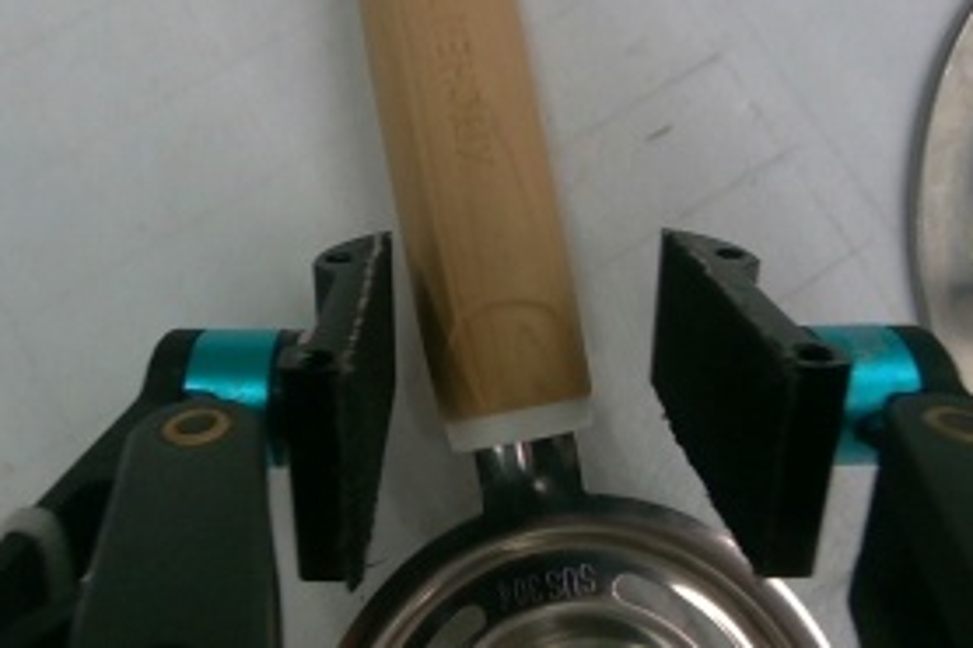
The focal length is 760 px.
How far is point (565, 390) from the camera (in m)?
0.098
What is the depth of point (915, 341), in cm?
8.0
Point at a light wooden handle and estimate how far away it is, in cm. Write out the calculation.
Pixel: (446, 36)
Edge pixels: (387, 140), (538, 111)
Span in the image = √((538 − 387)² + (140 − 111)²) = 154 px
Actual span ≈ 2.2 cm
Depth = focal length × actual span / span in the image = 760 × 2.2 / 154 = 10.9 cm
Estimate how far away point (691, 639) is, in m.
0.099
